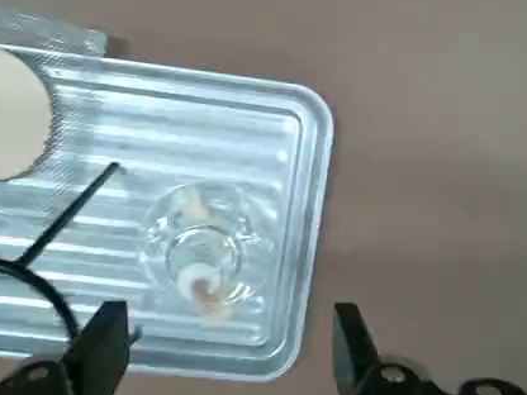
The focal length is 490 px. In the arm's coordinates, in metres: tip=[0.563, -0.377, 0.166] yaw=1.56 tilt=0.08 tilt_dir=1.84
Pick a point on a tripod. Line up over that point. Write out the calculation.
Tripod: at (65, 215)
Spot straight below the gripper: (230, 212)
Error right in the picture ≈ -0.106 m
Error up in the picture ≈ -0.001 m
Picture right, in the arm's axes = (cos(yaw), sin(yaw)) = (cos(1.56), sin(1.56)) = (0.011, 1.000)
Picture up, in the arm's axes = (-sin(yaw), cos(yaw)) = (-1.000, 0.011)
Move = error right × picture right + error up × picture up = -0.106 × (0.011, 1.000) + (-0.001) × (-1.000, 0.011) = (0.000, -0.106) m
Target = tip + move = (0.563, -0.377) + (0.000, -0.106) = (0.563, -0.483) m
Length of the move = √(0.000² + (-0.106)²) = 0.106 m
Lined up already (within 0.02 m)? 0.106 ≥ 0.02, so no
